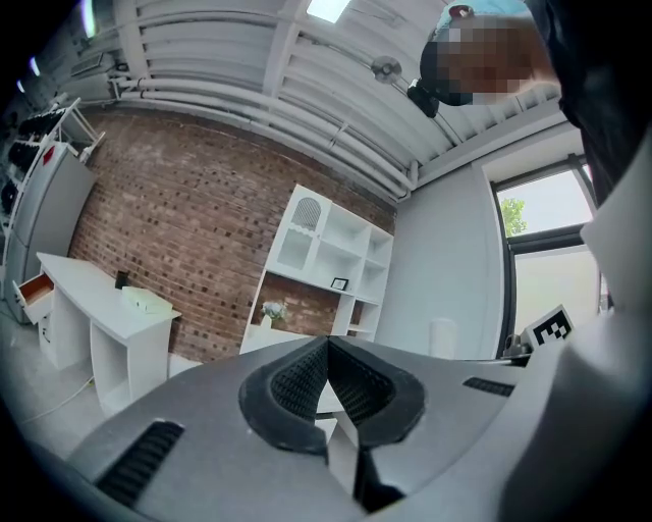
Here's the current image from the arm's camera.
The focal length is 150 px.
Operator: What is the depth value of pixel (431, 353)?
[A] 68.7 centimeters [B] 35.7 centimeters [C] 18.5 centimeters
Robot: C
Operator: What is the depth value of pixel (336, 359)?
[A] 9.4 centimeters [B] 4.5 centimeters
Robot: A
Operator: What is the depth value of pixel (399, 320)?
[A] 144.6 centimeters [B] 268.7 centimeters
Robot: A
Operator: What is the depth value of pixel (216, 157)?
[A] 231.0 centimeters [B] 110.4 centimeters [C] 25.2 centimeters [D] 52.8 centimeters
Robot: B
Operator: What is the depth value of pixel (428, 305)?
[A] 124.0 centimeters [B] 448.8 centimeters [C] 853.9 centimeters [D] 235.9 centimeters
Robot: A
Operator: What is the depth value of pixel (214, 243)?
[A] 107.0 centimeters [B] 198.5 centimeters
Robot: A
